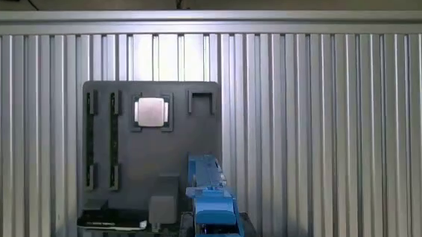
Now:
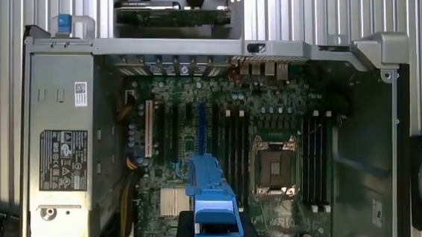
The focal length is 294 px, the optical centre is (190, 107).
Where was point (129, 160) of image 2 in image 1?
out of view
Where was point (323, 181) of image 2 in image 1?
out of view
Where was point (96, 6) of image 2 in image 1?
[63, 189]
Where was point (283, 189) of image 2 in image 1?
out of view
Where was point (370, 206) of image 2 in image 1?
out of view
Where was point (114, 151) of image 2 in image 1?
out of view
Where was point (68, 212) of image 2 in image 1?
out of view
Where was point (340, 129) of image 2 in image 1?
out of view
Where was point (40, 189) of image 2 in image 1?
out of view
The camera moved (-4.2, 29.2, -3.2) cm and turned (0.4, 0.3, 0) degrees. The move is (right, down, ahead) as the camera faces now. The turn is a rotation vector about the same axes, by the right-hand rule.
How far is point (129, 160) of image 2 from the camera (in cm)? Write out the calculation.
Match in image 1: out of view, so can't triangulate
Depth ≈ 42.7 cm
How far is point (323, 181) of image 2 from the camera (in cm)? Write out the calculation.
Match in image 1: out of view, so can't triangulate
Depth ≈ 46.2 cm
